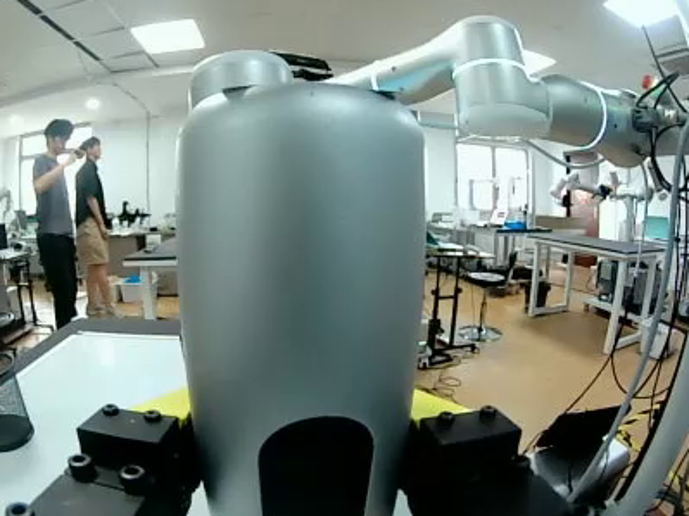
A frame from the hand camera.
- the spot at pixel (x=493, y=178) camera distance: 5144 millimeters
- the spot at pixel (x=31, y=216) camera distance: 4236 millimeters
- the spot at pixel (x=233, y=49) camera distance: 3136 millimeters
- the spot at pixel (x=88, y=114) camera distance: 4084 millimeters
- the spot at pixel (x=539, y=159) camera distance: 5046 millimeters
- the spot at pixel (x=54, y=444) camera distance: 271 millimeters
